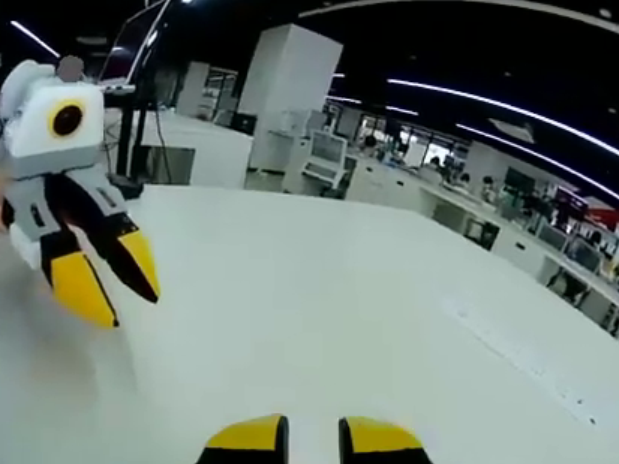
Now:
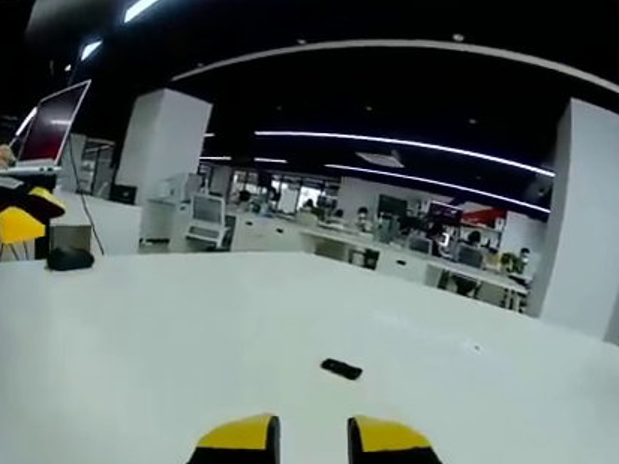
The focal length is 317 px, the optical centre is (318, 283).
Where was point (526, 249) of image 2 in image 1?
out of view
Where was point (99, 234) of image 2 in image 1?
[200, 159]
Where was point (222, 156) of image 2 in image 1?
[351, 98]
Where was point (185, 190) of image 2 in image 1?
[306, 127]
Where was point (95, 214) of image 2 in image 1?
[200, 139]
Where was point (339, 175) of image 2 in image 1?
[469, 138]
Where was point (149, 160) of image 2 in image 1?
[271, 93]
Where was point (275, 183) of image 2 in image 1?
[403, 134]
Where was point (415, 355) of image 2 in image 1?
[517, 420]
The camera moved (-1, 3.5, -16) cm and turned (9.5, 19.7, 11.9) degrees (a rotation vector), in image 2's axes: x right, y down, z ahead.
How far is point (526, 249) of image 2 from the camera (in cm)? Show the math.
Match in image 1: out of view, so can't triangulate
Depth by eye ≈ 410.7 cm
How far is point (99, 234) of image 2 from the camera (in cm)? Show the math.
Match in image 1: (200, 159)
Lens distortion: too large to triangulate
Depth by eye ≈ 168.6 cm
